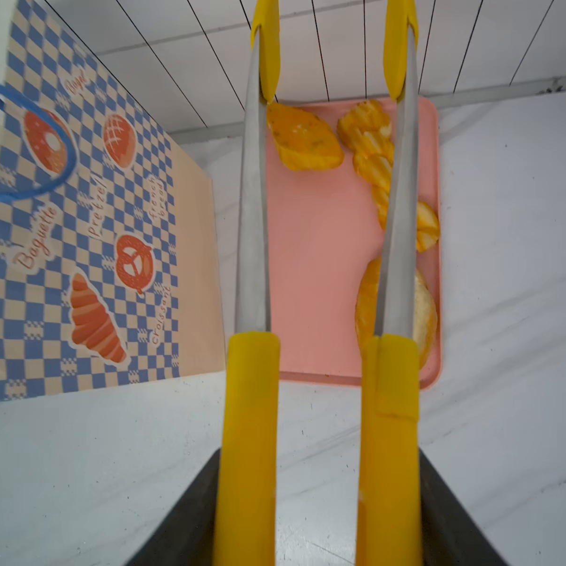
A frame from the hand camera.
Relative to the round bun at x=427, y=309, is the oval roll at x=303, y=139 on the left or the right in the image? Left
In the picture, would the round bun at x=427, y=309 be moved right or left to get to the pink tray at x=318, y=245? Left
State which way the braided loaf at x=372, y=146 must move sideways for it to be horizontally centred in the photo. Left
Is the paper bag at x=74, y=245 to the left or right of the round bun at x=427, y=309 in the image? Left
